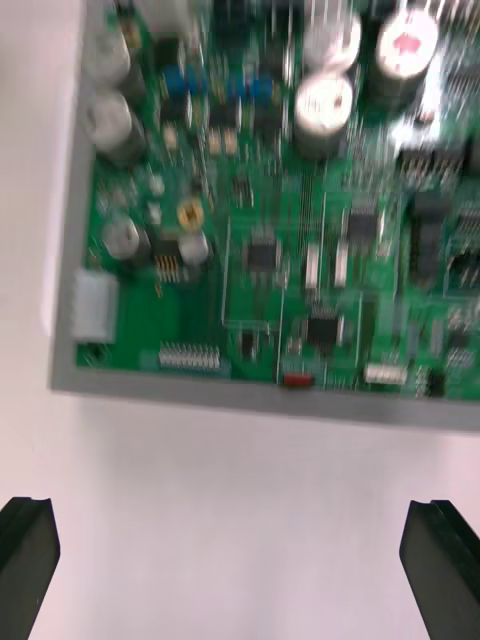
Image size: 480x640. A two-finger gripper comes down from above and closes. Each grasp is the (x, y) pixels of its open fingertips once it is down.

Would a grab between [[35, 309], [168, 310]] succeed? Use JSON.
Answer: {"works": true}

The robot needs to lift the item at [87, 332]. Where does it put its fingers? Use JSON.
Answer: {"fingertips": [[59, 307], [141, 303]]}

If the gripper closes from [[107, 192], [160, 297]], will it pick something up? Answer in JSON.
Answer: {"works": true}

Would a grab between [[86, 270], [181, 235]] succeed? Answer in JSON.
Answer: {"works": false, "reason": "blocked"}

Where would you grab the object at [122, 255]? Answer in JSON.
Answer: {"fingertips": [[67, 224], [198, 263]]}

